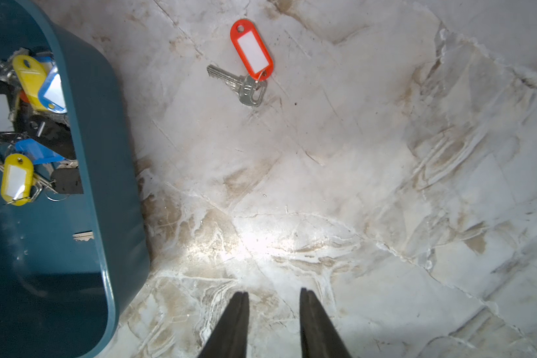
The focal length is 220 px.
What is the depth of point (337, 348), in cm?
6.4
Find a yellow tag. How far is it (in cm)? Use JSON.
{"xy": [29, 69], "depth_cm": 17.6}
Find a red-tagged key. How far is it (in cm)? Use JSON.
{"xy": [247, 42], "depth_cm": 18.4}
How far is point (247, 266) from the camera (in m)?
0.219
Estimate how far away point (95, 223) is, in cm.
14.5
